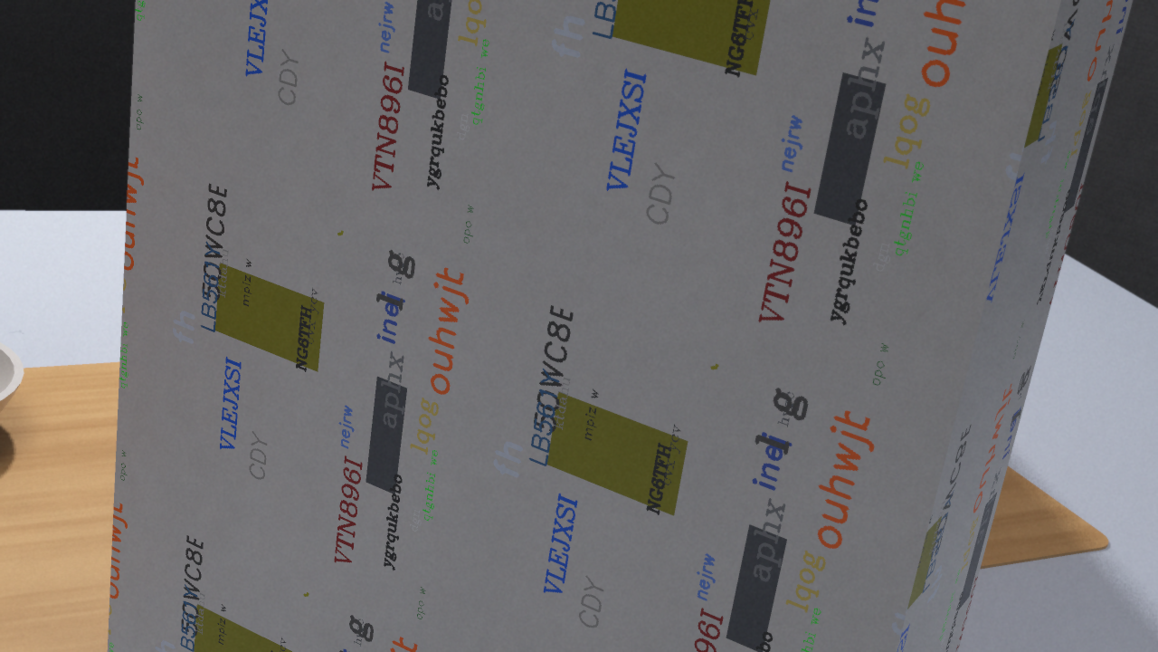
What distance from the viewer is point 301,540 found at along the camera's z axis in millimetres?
367

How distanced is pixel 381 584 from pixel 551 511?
0.164ft

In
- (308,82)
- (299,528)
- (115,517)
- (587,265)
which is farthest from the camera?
(115,517)

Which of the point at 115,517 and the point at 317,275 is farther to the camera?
the point at 115,517

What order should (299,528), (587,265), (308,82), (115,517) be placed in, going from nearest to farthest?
(587,265) < (308,82) < (299,528) < (115,517)

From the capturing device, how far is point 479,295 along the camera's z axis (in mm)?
325

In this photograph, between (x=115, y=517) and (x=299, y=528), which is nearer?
(x=299, y=528)

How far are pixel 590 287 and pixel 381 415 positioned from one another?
60 millimetres

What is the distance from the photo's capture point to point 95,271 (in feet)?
2.332

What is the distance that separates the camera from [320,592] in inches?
14.51

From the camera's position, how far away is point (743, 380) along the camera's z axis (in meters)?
0.301

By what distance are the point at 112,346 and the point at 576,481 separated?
36.7cm

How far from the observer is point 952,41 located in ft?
0.871

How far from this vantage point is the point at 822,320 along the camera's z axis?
0.950ft

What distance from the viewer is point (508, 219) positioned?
31.7 cm

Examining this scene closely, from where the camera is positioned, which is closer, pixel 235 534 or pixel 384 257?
pixel 384 257

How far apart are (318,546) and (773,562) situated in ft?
0.357

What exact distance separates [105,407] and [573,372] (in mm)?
323

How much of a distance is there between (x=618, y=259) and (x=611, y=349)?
18 mm

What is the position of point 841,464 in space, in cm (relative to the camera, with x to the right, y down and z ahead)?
(4.6, 2.4, 29.5)

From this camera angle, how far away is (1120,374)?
0.772 m

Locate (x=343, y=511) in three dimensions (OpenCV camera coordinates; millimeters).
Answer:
(-50, 40, 359)

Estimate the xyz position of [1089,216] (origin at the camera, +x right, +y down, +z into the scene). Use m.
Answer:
(0.974, -0.208, 3.206)
